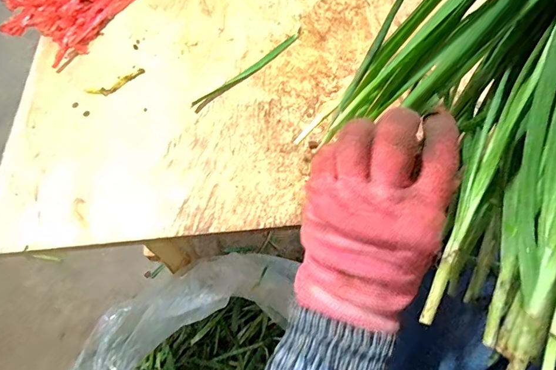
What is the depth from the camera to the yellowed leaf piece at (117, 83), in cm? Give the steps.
Edge pixels: (86, 93), (144, 70)
Real size across the line of sight ≈ 6.2 cm
Apparent size = √((144 − 86)² + (93 − 70)²) = 62 px
Focal length ≈ 390 px
Distance = focal length × real size ÷ apparent size = 390 × 6.2 ÷ 62 = 39.0 cm
